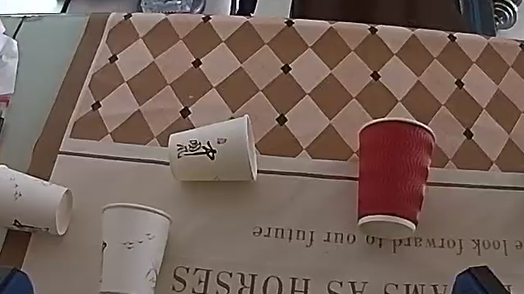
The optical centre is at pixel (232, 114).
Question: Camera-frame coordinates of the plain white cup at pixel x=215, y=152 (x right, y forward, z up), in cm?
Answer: [-2.5, 53.7, -3.2]

